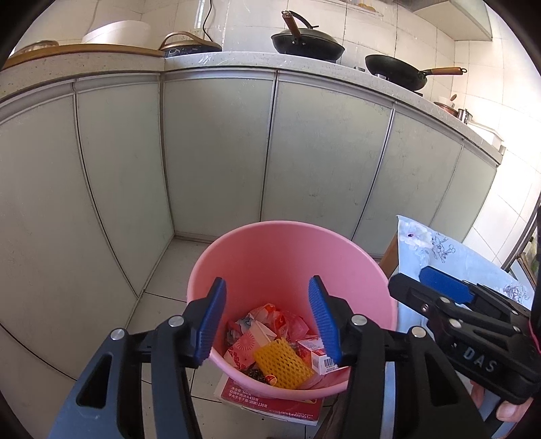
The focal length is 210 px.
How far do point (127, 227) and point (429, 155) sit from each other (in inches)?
41.75

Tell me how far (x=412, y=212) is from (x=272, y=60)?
78.4 centimetres

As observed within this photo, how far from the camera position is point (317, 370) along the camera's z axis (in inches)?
7.25

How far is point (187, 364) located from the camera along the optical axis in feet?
0.204

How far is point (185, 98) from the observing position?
0.532m

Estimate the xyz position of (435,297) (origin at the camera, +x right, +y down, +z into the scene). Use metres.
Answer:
(0.101, 0.041, 0.091)

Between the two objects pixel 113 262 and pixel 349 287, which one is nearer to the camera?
pixel 349 287

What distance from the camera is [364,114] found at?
1.769 ft

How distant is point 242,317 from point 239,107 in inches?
22.52

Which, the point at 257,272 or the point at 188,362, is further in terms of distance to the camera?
the point at 257,272

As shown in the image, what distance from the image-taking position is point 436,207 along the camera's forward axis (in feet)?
2.327

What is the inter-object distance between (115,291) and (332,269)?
55.9 cm

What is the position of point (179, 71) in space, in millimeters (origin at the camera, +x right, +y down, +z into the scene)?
(-283, -500, 473)

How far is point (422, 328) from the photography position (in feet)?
0.203

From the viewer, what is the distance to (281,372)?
233mm

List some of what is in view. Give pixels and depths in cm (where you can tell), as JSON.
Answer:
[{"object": "yellow foam net", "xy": [283, 363]}, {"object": "pink bin", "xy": [287, 256], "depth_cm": 30.4}]

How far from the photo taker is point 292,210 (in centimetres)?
77.5
